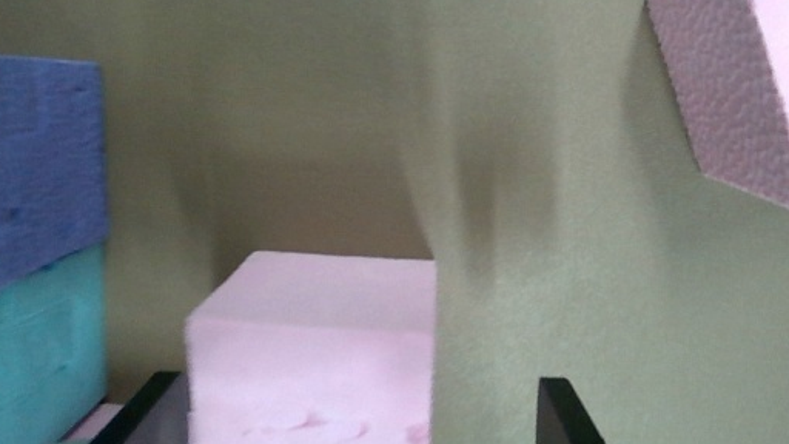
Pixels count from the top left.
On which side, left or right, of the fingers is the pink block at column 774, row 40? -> right
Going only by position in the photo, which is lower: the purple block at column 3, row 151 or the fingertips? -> the fingertips
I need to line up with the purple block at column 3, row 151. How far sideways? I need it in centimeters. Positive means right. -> -9.1
